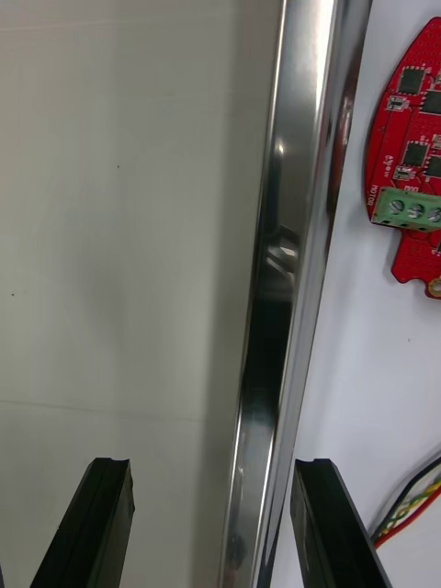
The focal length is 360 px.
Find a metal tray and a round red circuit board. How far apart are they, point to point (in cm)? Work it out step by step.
Metal tray: pixel (276, 276), depth ~ 8.6 cm
Round red circuit board: pixel (417, 138), depth ~ 9.9 cm
Offset in the image plane ~ 5.7 cm
Depth offset = 9.9 - 8.6 = 1.3 cm
Straight-line distance = sqrt(offset in the image plane**2 + depth offset**2) = sqrt(5.7**2 + 1.3**2) = 5.8 cm
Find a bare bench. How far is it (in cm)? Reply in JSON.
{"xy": [118, 229], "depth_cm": 11.9}
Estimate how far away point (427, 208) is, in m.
0.092
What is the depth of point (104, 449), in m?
0.148
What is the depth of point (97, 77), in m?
0.105
